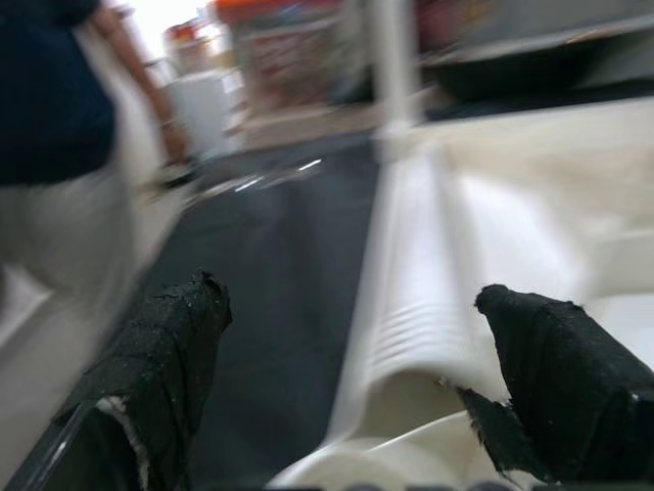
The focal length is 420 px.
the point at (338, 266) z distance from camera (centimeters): 26.9
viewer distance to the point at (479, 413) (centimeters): 9.7
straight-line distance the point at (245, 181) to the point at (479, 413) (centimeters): 39.2
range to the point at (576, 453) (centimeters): 7.0
